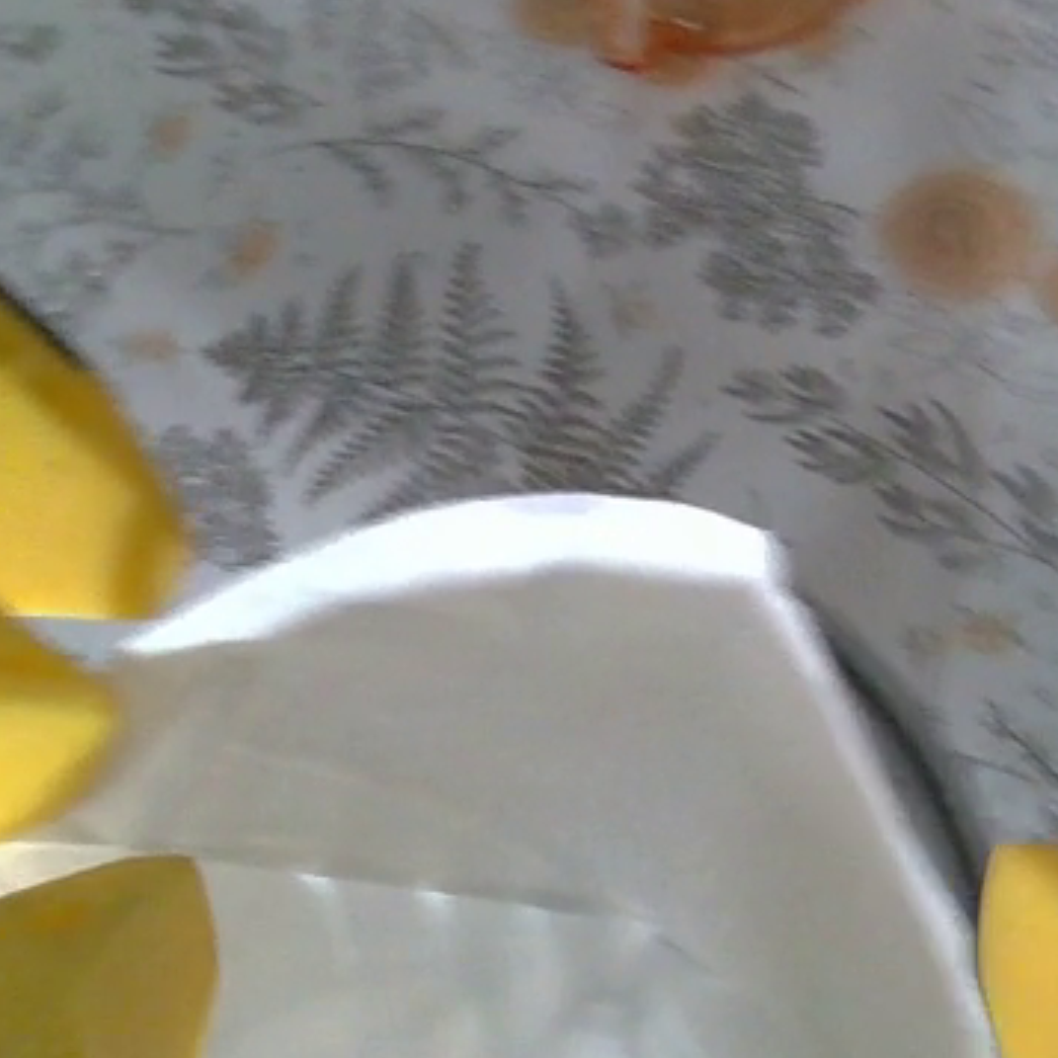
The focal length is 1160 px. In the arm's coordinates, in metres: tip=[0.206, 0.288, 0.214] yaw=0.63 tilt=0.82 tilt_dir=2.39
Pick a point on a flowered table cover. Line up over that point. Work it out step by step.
Flowered table cover: pixel (1000, 288)
Going straight down, the gripper lands at: (758, 902)
Offset right in the image ≈ 0.077 m
Offset up in the image ≈ 0.154 m
Image right, in the arm's axes = (cos(yaw), sin(yaw)) = (cos(0.63), sin(0.63)) = (0.808, 0.589)
Image up, in the arm's axes = (-sin(yaw), cos(yaw)) = (-0.589, 0.808)
Move = offset right · image right + offset up · image up = 0.077 · (0.808, 0.589) + 0.154 · (-0.589, 0.808) = (-0.028, 0.170) m
New position = tip + move = (0.206, 0.288) + (-0.028, 0.170) = (0.178, 0.458) m
Distance to move = √((-0.028)² + 0.170²) = 0.172 m
Lined up before the move (within 0.02 m)? 0.172 ≥ 0.02, so no
